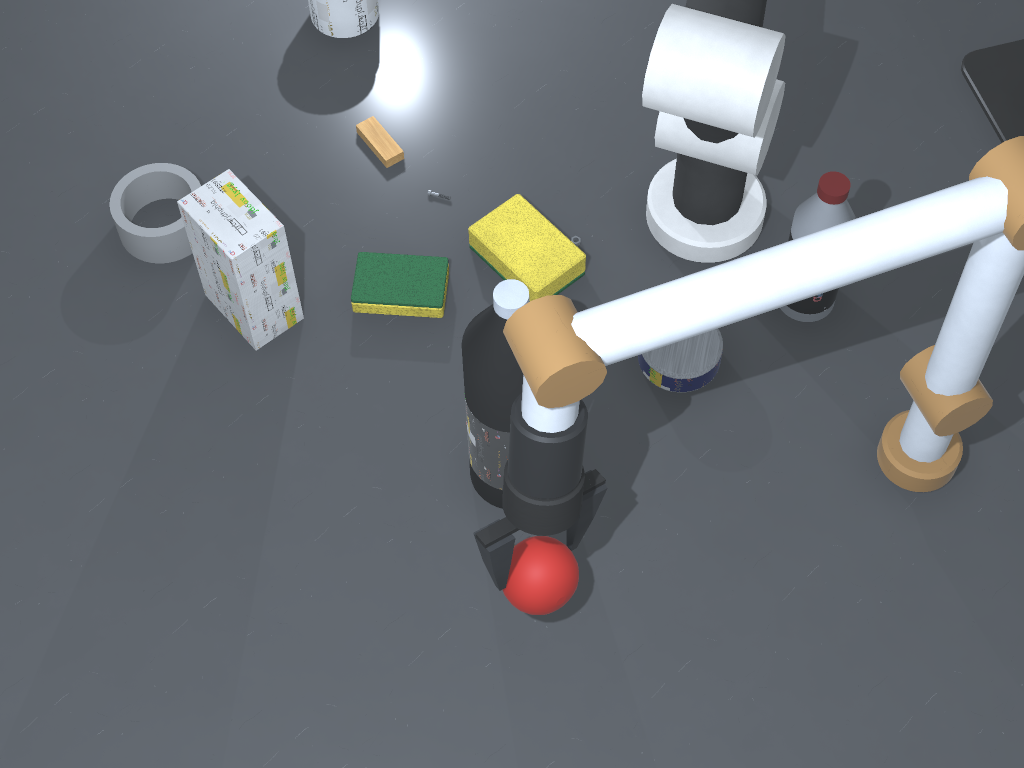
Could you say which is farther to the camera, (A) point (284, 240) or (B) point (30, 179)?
(B) point (30, 179)

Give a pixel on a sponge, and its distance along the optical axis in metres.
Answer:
[400, 284], 1.701 metres

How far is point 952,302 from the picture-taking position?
1.384 meters

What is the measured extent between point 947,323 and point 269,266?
648 mm

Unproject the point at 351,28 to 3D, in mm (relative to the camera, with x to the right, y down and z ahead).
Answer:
(-187, -414, 1894)

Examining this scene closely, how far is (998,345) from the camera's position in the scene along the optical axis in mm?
1685

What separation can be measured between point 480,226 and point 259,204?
25.6 centimetres

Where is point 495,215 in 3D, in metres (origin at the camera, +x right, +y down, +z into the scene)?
(-0.018, -0.179, 1.734)

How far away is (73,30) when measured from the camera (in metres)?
1.924

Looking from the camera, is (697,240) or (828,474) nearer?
(828,474)

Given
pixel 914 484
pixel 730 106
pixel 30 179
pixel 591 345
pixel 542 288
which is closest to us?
pixel 591 345

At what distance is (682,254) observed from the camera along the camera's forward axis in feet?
5.695

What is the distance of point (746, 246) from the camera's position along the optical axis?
1.738 metres

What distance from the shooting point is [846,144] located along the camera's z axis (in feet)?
5.984

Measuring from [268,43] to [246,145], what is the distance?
0.154m

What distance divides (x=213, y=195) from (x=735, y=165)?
1.687ft

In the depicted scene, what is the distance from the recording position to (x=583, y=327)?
1236 millimetres

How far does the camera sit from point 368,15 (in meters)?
1.894
